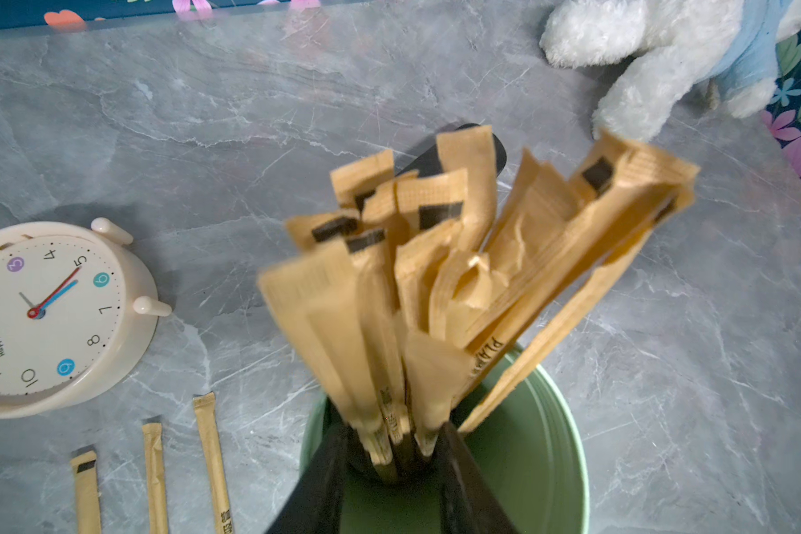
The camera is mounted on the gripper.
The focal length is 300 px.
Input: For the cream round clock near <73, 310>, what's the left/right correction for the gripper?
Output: 23.0 centimetres to the left
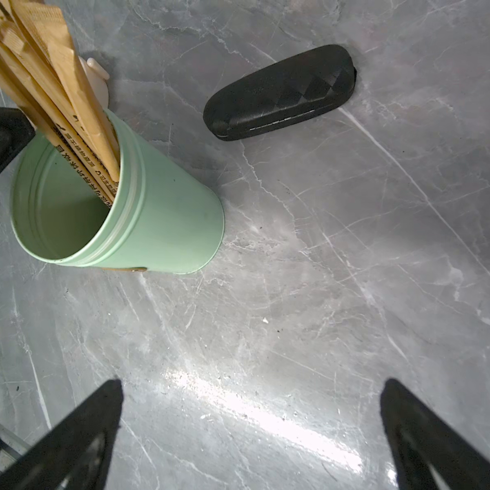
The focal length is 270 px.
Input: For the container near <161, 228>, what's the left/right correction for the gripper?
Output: 6.4 centimetres to the left
